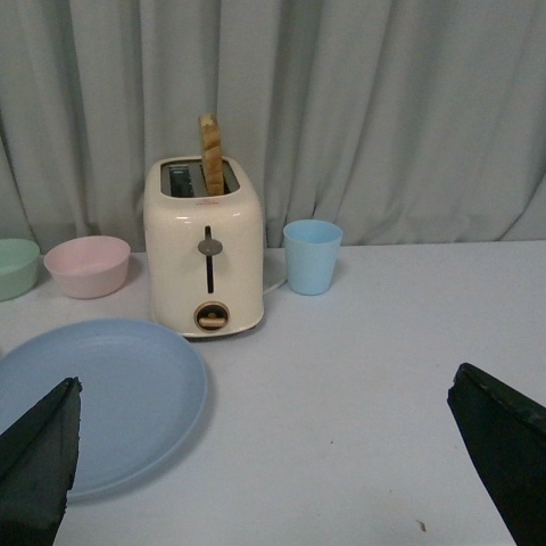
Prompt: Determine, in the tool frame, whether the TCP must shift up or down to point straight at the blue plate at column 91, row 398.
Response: down

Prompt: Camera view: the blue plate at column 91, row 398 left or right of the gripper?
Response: left

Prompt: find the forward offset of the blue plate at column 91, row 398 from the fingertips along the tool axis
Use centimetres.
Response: 26 cm

